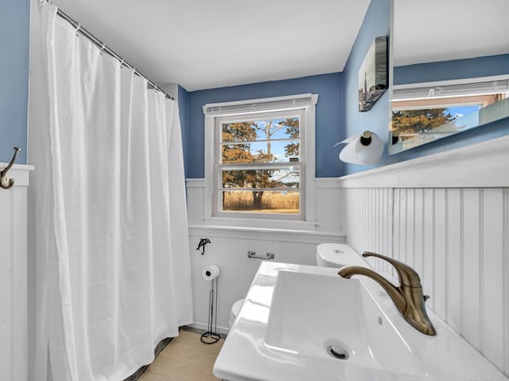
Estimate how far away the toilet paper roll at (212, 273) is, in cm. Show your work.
Edge pixels: (202, 272), (220, 272)
True size ≈ 15.4 cm
Size in the image = 220 - 202 = 18 px
Focal length ≈ 240 px
Depth = focal length * true size / size in the image = 240 * 15.4 / 18 = 205.3 cm
